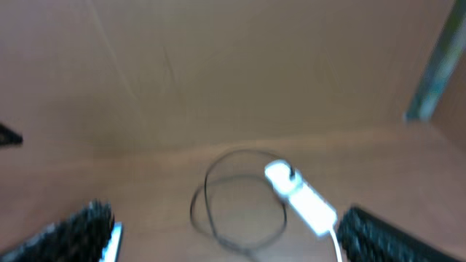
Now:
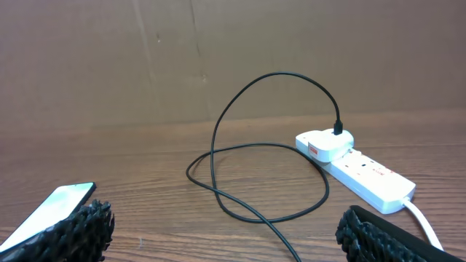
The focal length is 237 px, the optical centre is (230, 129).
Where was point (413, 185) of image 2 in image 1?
[335, 215]
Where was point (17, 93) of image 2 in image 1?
hidden
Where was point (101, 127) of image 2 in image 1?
[100, 158]
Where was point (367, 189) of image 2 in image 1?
[308, 222]
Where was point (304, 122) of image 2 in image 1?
[270, 146]
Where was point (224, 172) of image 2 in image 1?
[216, 207]
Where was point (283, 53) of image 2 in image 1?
[251, 96]
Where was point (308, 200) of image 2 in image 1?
[273, 229]
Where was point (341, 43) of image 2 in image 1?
[296, 87]
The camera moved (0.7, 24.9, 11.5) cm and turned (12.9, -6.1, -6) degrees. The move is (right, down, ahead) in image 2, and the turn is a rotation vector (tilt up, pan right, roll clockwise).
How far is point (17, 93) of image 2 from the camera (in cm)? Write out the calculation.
Same point in image 1: hidden, so can't triangulate
Depth ≈ 72.4 cm
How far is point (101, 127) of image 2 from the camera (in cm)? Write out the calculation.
Same point in image 1: (100, 158)
Lens distortion: small
With the camera's turn undone = (100, 158) rotated by (-12.9, 6.1, 6) degrees = (121, 199)
Shift in y = 199 - 127 = 72 px
Pixels from centre = 199 - 129 = 70 px
Depth = (focal length × move down - pixels from centre × move ahead) / shift = (237 × 24.9 - 70 × 11.5) / 72 = (5901.3 - 805) / 72 = 5096.3 / 72 = 70.8 cm
